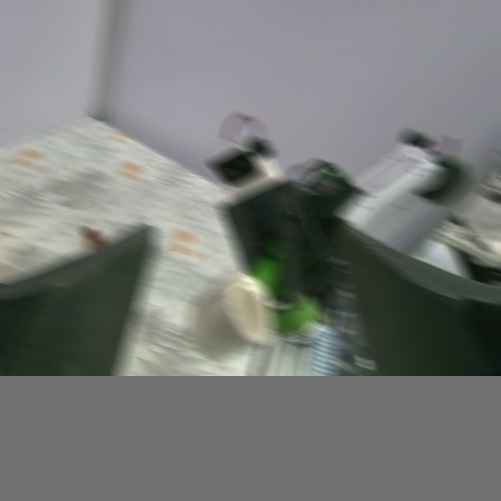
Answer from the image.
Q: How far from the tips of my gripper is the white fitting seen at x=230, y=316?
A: 4.1 cm
